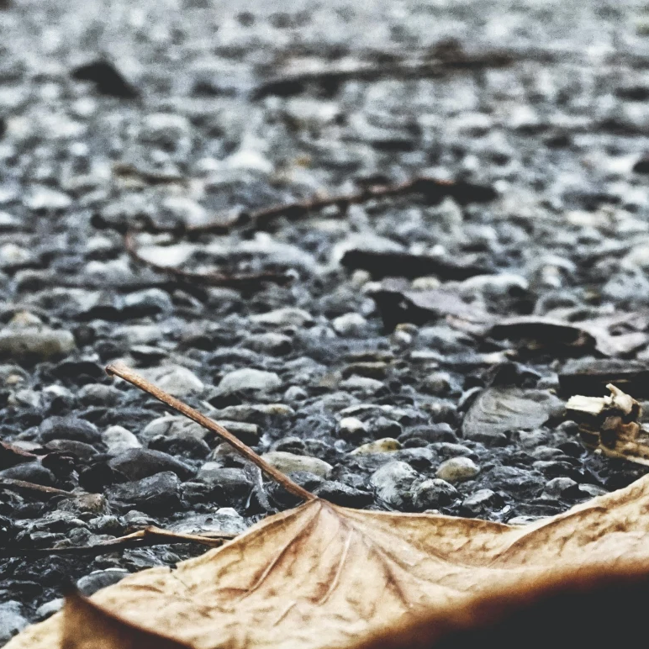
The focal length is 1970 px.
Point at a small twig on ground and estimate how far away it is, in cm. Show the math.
Position in the image: (323, 205)
Endpoints: (125, 237), (493, 186)
Size in the image = √((493 − 125)² + (237 − 186)²) = 372 px
Real size ≈ 13.0 cm
Distance from the camera = focal length × real size ÷ size in the image = 1970 × 13.0 ÷ 372 = 68.8 cm
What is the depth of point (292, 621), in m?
0.446
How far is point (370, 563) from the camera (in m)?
0.454
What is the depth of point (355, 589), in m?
0.451
